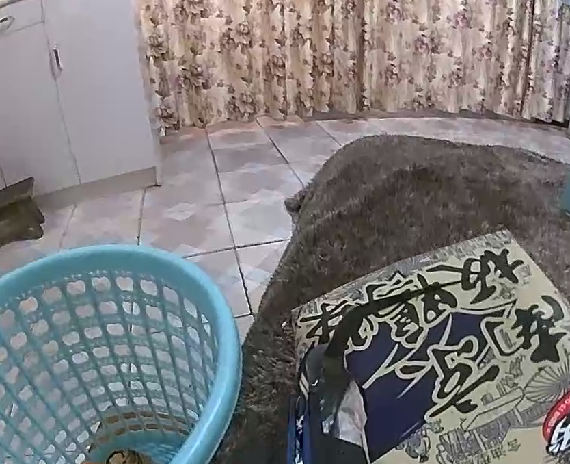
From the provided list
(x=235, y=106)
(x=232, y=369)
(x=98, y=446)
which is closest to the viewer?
(x=232, y=369)

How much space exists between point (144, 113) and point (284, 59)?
36.13 inches

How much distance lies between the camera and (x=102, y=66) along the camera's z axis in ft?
4.59

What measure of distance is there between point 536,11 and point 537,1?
81 mm

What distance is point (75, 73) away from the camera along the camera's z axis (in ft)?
4.51

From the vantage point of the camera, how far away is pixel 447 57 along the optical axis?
2310 mm

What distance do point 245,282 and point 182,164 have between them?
0.94m

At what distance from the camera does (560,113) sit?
2.51 m

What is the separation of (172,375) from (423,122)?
237.1 cm

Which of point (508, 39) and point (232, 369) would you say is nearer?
point (232, 369)

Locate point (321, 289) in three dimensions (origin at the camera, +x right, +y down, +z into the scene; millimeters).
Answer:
(23, 36, 269)

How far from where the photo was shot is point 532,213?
34.4cm

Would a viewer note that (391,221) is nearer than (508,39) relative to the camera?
Yes

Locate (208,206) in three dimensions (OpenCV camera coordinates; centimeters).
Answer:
(-27.3, -9.6, 150.1)

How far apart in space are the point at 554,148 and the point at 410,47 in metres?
1.05

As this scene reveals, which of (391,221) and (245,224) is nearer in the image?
(391,221)

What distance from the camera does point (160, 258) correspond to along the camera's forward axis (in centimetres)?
30.3

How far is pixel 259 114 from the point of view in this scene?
7.483ft

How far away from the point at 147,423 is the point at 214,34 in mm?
2031

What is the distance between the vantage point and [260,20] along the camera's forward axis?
6.594 ft

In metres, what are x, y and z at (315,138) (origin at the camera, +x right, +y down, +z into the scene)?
(0.150, -0.474, 2.103)

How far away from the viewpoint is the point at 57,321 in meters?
0.33

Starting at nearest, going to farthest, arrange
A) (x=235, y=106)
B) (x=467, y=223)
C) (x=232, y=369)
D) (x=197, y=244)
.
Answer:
(x=232, y=369) < (x=467, y=223) < (x=197, y=244) < (x=235, y=106)
